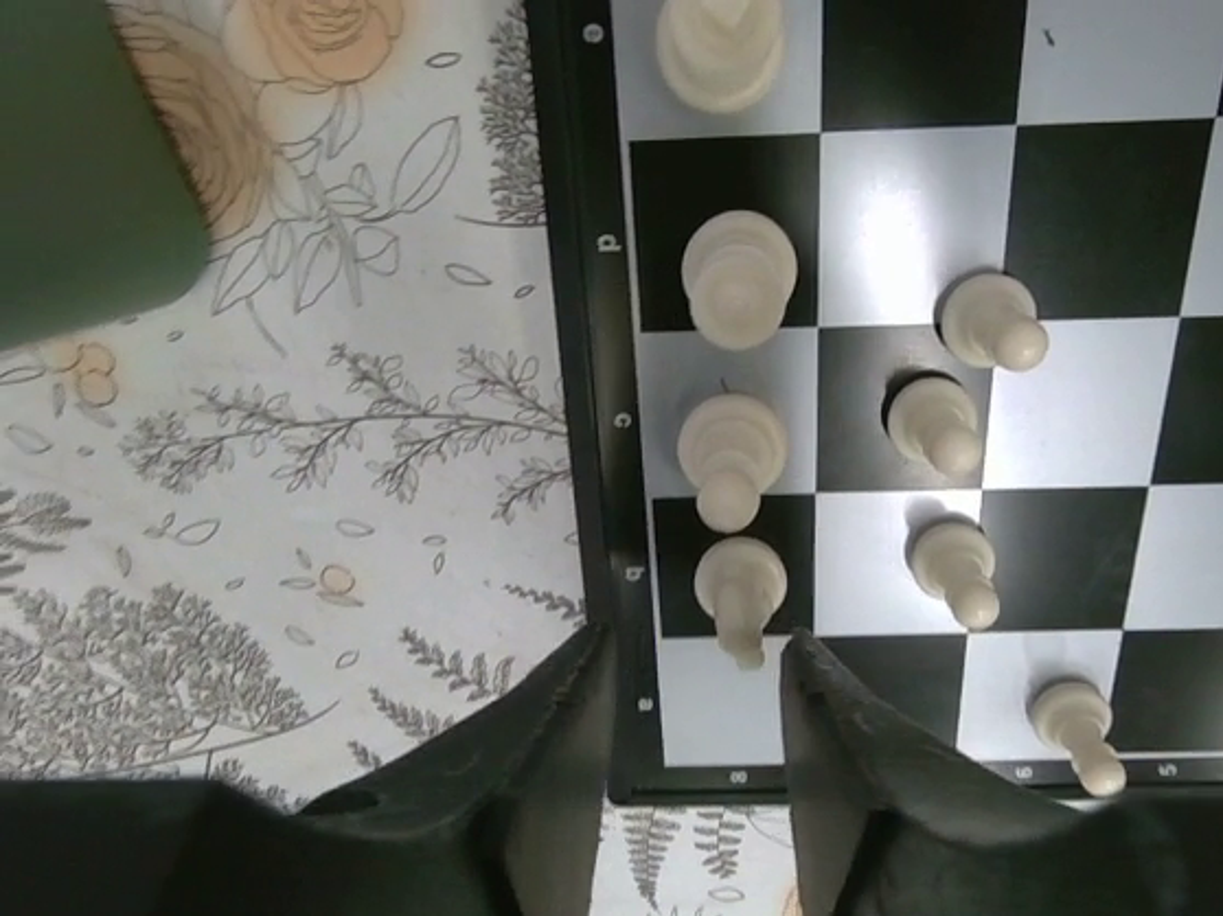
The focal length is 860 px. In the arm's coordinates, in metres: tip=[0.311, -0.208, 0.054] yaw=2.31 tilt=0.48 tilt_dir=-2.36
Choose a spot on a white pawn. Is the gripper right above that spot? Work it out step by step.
White pawn: pixel (741, 581)
Spot straight below the gripper: (696, 593)
Error right in the picture ≈ 0.008 m
Error up in the picture ≈ 0.006 m
Picture right, in the arm's axes = (cos(yaw), sin(yaw)) = (cos(2.31), sin(2.31)) = (-0.674, 0.739)
Picture up, in the arm's axes = (-sin(yaw), cos(yaw)) = (-0.739, -0.674)
Move = error right * picture right + error up * picture up = 0.008 * (-0.674, 0.739) + 0.006 * (-0.739, -0.674) = (-0.010, 0.002) m
New position = tip + move = (0.311, -0.208) + (-0.010, 0.002) = (0.301, -0.206) m
Length of the move = sqrt((-0.010)^2 + 0.002^2) = 0.010 m
Lined up (within 0.02 m)? 0.010 < 0.02, so yes
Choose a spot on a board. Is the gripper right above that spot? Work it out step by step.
Board: pixel (1186, 491)
Spot straight below the gripper: (696, 593)
Error right in the picture ≈ 0.093 m
Error up in the picture ≈ 0.022 m
Picture right, in the arm's axes = (cos(yaw), sin(yaw)) = (cos(2.31), sin(2.31)) = (-0.674, 0.739)
Picture up, in the arm's axes = (-sin(yaw), cos(yaw)) = (-0.739, -0.674)
Move = error right * picture right + error up * picture up = 0.093 * (-0.674, 0.739) + 0.022 * (-0.739, -0.674) = (-0.079, 0.054) m
New position = tip + move = (0.311, -0.208) + (-0.079, 0.054) = (0.232, -0.154) m
Length of the move = sqrt((-0.079)^2 + 0.054^2) = 0.096 m
Lined up (within 0.02 m)? 0.096 >= 0.02, so no
